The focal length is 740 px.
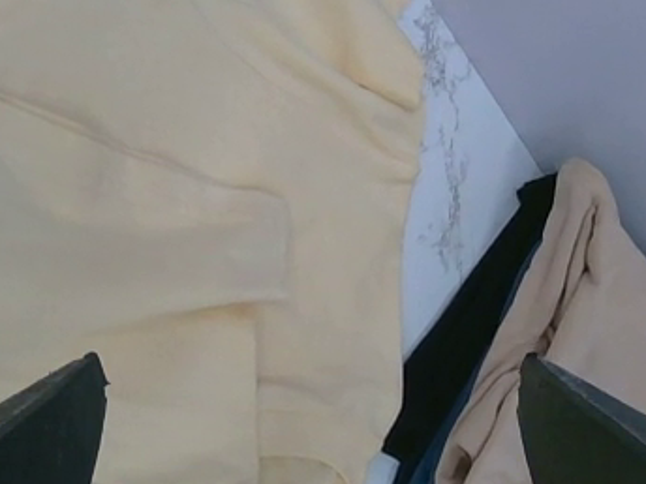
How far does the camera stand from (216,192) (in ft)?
1.223

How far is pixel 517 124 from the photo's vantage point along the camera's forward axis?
525 millimetres

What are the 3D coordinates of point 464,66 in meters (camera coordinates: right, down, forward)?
(0.095, -0.118, 0.500)

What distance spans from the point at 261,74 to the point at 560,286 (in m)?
0.213

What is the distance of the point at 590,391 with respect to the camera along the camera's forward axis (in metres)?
0.121

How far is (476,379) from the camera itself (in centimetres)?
42.9

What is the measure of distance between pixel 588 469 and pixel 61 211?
26.9 cm

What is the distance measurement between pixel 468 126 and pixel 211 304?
236 mm

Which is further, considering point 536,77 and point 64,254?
point 536,77

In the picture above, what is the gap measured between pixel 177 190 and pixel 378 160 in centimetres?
13.6

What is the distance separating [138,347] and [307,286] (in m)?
0.104

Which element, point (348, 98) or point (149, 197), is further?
point (348, 98)

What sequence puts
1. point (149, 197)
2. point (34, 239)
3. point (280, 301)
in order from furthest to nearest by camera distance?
point (280, 301), point (149, 197), point (34, 239)

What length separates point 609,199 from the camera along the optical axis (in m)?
0.462

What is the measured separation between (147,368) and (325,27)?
0.218m

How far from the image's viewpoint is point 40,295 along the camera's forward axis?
0.316m

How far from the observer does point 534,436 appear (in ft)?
0.453

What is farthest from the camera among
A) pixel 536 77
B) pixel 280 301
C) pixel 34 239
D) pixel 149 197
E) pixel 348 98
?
pixel 536 77

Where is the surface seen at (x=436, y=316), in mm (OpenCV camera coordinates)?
(72, 47, 467)

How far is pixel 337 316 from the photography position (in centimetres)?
41.6

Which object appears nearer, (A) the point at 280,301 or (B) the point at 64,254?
(B) the point at 64,254

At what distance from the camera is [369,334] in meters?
0.430

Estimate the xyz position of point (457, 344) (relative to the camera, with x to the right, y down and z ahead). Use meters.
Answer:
(0.083, 0.064, 0.454)
